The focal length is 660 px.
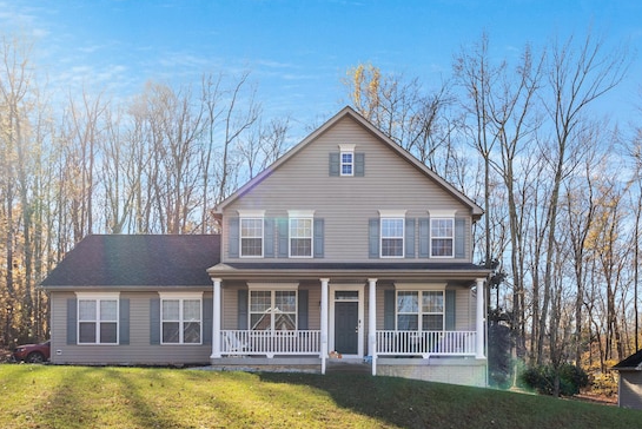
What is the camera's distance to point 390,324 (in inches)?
844

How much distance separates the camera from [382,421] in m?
13.4

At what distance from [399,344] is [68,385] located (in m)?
9.91

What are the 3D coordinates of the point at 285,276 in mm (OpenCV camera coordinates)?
(-1088, 1906, 20290)

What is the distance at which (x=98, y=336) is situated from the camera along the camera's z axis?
876 inches

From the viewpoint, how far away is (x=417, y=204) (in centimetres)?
2189

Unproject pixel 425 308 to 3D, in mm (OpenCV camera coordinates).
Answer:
(3426, 3061, 21533)

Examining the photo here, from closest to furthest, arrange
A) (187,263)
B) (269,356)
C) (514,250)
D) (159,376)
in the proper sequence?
(159,376), (269,356), (187,263), (514,250)

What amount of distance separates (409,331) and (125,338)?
31.5 feet

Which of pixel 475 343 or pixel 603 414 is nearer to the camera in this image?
pixel 603 414

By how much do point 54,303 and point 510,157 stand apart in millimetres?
22045

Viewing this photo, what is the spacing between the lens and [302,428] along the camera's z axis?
495 inches

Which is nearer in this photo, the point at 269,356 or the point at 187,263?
the point at 269,356

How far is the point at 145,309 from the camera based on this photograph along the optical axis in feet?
73.5

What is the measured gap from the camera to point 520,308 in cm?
3634

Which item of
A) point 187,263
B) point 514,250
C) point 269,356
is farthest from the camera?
point 514,250

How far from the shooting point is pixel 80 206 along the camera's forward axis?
129 feet

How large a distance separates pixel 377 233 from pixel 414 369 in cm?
454

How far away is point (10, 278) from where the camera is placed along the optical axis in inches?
1376

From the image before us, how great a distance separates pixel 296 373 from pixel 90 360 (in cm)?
805

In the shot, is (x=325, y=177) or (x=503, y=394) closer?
(x=503, y=394)

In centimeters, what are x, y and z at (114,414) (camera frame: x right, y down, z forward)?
(-384, 372, 1224)

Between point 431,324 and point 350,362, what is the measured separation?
3.17 meters
